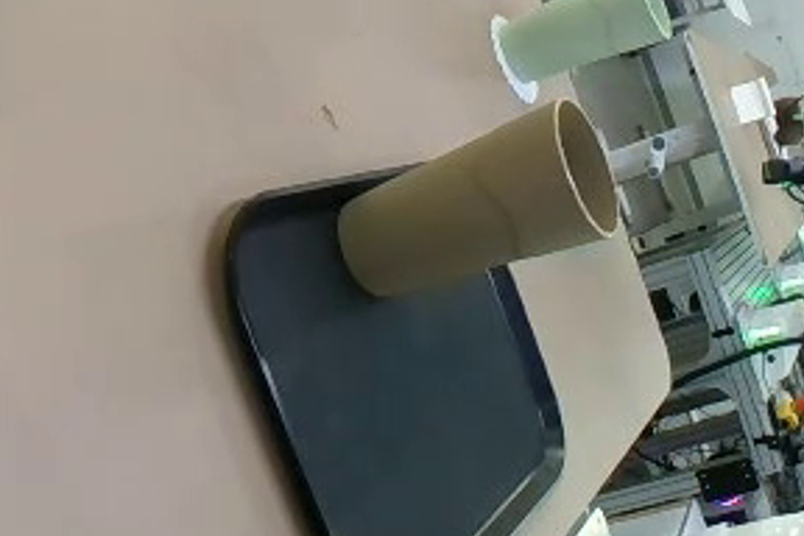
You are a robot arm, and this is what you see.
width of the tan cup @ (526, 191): 7.1cm
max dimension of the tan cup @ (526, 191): 16.9cm
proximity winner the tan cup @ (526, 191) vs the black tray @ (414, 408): the tan cup
